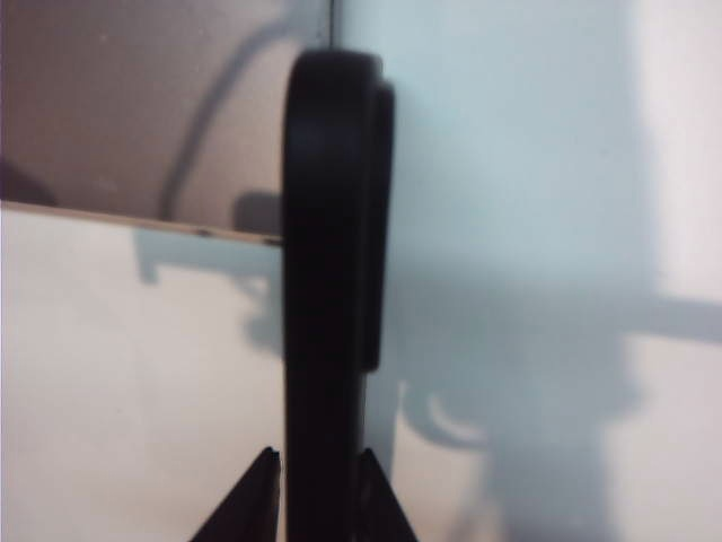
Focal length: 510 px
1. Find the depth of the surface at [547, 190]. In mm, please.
~129 millimetres
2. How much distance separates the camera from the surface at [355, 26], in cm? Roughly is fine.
~13 centimetres
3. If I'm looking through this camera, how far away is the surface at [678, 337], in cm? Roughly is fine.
~13 centimetres
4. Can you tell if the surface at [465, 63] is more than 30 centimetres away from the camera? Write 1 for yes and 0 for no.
0
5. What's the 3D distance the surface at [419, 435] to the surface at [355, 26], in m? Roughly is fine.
~0.12 metres
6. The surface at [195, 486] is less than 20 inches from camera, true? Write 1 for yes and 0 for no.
1
